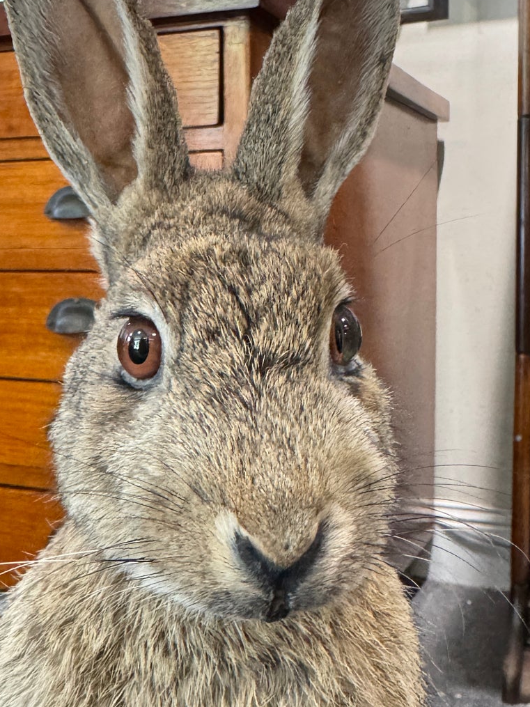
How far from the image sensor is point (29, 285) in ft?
2.41

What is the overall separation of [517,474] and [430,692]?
492mm

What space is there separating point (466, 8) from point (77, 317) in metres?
0.82

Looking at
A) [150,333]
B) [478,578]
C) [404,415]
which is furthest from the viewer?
[478,578]

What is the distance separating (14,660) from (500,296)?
92 cm

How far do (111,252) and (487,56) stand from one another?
92 centimetres

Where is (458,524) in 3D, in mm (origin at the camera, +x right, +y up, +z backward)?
(108, -96, -504)

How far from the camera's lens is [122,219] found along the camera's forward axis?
0.43 meters

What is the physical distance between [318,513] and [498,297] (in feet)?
3.13

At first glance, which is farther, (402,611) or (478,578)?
(478,578)

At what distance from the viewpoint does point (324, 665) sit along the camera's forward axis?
40 cm

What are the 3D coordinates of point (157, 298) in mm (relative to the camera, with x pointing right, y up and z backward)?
(-45, 23, -376)

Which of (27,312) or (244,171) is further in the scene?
(27,312)

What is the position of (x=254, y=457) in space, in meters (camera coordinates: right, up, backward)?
(0.00, -0.04, -0.32)

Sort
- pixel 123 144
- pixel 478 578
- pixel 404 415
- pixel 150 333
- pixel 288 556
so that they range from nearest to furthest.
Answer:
pixel 288 556 < pixel 150 333 < pixel 123 144 < pixel 404 415 < pixel 478 578

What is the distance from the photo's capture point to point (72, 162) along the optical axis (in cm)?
43

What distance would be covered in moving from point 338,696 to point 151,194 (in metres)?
0.25

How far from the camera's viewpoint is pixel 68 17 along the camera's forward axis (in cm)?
43

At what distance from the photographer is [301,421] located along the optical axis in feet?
1.11

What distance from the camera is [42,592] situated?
434mm

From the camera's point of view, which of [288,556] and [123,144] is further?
[123,144]

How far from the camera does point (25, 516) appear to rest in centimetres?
76

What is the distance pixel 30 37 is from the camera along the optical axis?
412mm
